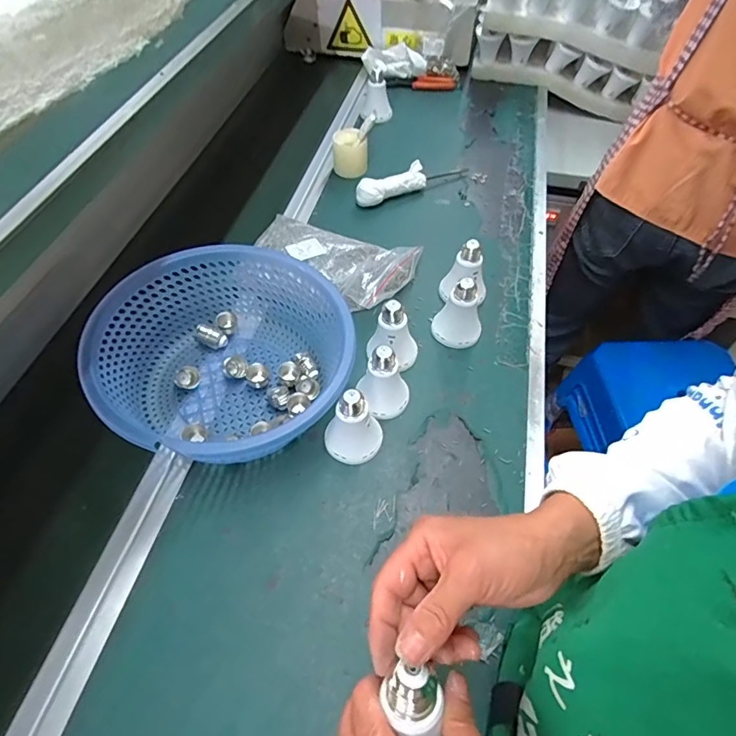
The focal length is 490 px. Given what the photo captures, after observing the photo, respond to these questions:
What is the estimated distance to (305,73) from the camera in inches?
47.96

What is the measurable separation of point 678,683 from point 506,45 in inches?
48.91

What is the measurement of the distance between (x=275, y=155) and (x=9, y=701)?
121.8 cm

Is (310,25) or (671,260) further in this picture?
(310,25)

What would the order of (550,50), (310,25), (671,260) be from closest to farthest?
(671,260)
(550,50)
(310,25)

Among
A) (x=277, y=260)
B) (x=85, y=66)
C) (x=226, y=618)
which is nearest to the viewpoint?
(x=85, y=66)

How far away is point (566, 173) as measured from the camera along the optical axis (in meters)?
1.000

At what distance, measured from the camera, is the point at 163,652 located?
17.21 inches

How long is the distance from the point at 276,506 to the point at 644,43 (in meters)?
1.143

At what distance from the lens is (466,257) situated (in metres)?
0.642

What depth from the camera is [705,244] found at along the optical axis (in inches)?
29.92

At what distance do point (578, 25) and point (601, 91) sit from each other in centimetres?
15.4

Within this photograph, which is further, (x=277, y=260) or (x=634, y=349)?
(x=634, y=349)

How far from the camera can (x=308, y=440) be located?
556 mm

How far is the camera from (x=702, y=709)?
0.576 feet

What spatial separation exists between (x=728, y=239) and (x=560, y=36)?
0.598 meters

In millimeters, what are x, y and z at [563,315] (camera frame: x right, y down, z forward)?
(422, -114, 1047)

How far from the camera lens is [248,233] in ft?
4.483

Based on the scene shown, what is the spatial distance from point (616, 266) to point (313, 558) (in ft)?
2.446

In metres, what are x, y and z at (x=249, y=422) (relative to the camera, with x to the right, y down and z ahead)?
(-0.139, 0.063, 0.569)

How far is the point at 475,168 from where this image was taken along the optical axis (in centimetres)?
89.0

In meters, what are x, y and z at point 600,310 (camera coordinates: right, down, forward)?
(0.482, -0.119, 1.007)

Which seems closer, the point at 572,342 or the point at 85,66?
the point at 85,66
